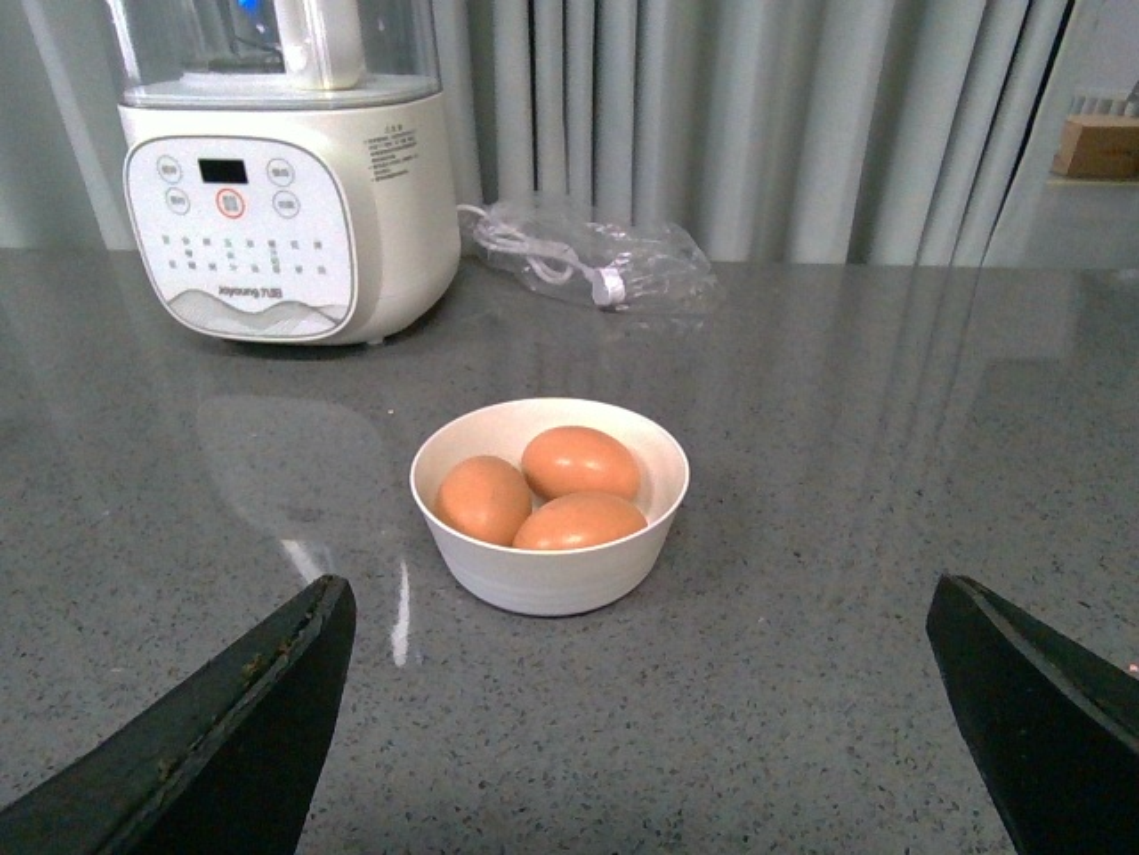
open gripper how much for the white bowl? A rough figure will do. 11cm
